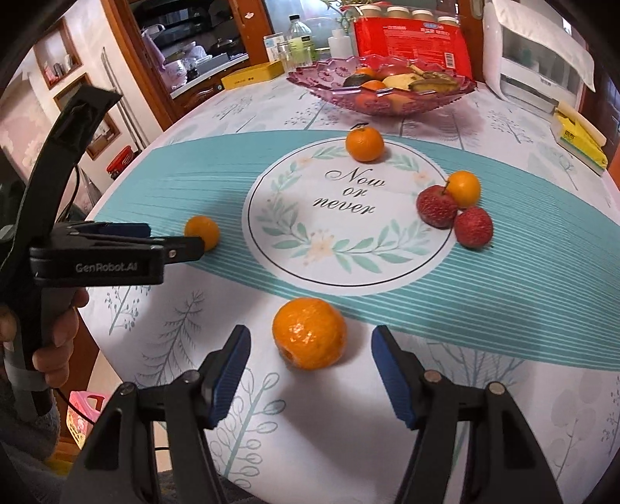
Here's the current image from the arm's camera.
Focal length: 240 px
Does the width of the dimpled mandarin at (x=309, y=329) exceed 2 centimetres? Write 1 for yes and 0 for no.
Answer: 1
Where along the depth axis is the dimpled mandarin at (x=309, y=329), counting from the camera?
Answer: 11.1 centimetres
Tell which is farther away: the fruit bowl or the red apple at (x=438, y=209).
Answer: the fruit bowl
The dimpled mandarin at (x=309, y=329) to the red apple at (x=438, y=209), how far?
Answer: 12.6 centimetres
